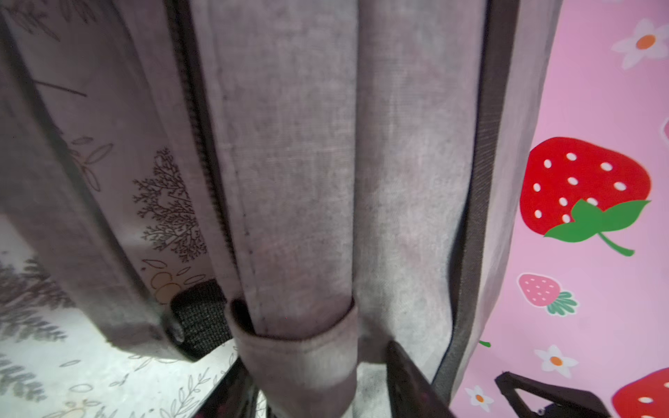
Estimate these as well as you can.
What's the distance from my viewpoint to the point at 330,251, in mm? 62 mm.
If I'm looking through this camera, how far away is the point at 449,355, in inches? 4.7 in.
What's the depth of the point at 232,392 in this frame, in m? 0.067 m.
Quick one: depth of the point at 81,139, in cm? 8.0 cm.
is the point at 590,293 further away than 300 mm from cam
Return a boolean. True
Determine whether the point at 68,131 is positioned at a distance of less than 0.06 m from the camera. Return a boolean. False
